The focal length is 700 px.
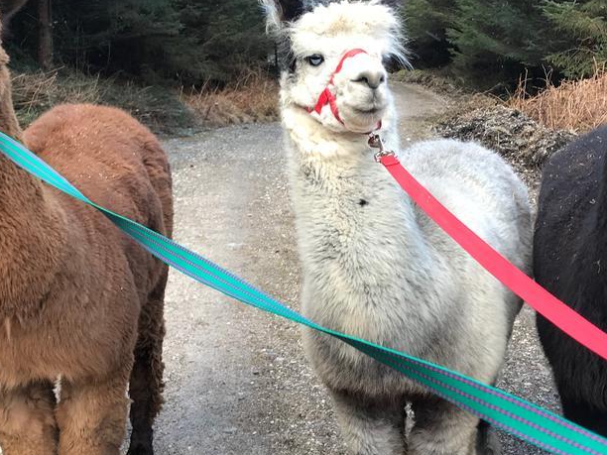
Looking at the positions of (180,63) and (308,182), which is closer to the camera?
(308,182)

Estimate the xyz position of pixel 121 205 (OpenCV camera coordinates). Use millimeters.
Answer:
(-750, -93, 2952)

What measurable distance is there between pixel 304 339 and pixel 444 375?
77 centimetres

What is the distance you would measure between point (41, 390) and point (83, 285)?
0.40m

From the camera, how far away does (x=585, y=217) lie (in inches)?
100

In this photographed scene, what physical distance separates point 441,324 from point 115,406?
1.19m

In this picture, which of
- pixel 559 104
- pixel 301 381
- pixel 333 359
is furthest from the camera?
pixel 559 104

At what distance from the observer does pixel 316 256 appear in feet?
7.33

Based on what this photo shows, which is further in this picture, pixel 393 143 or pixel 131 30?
pixel 131 30

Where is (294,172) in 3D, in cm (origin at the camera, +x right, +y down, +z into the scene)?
(-3, -18, 233)

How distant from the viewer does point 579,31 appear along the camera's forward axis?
10763mm

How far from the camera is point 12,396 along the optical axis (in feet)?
7.99

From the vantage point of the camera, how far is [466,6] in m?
16.4

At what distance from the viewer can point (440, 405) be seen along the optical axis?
2.36 meters

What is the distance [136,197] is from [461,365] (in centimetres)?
161

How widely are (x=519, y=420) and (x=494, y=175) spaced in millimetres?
1659

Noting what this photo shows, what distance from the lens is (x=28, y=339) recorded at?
230 centimetres

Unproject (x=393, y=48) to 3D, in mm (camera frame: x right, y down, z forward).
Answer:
(308, -613, 2348)

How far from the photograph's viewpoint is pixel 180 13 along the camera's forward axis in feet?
49.6

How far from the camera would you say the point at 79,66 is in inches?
514

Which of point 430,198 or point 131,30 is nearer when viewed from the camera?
point 430,198

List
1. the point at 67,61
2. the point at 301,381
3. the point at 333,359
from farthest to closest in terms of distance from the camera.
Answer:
the point at 67,61
the point at 301,381
the point at 333,359

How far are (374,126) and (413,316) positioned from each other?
61cm
